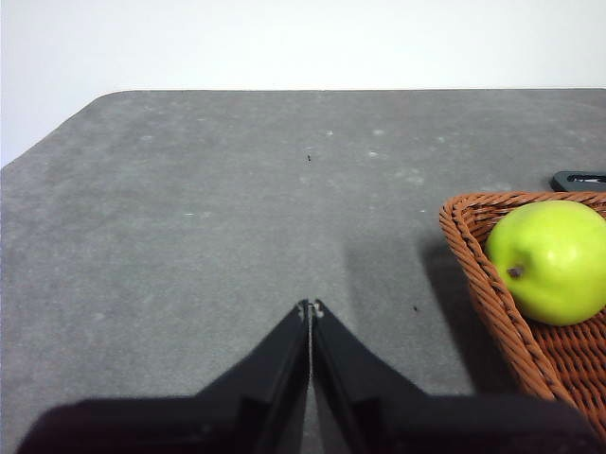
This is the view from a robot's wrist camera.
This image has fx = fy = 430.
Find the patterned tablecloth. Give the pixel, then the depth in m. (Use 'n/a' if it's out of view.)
n/a
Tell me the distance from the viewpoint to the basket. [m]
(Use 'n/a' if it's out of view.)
0.220
